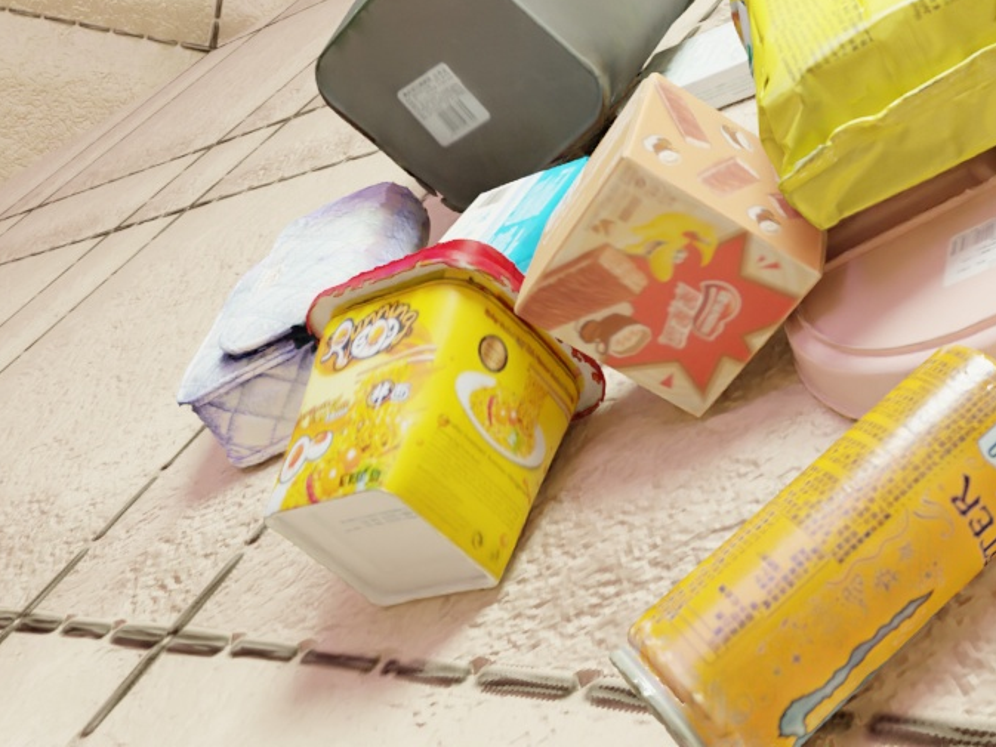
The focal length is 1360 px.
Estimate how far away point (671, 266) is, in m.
0.537
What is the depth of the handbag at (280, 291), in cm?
84.1
